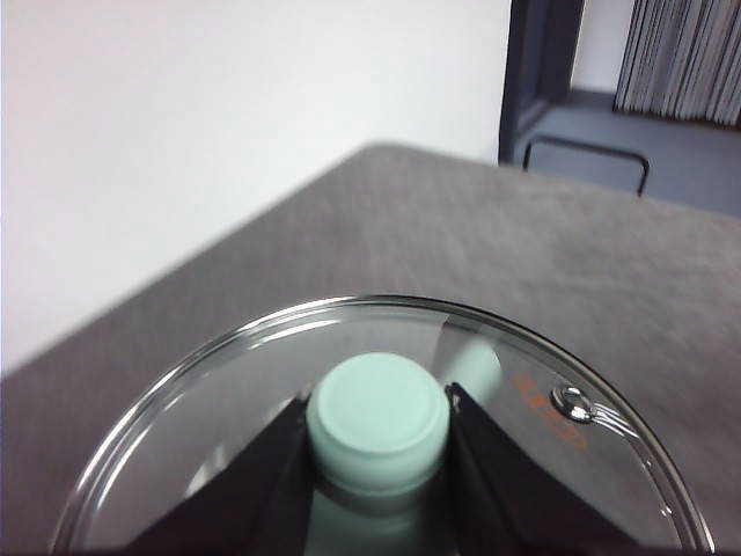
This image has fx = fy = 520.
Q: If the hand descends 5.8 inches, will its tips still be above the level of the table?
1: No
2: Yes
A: 2
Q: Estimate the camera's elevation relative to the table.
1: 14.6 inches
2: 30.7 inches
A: 1
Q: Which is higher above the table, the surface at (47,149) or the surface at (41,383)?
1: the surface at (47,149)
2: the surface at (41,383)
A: 1
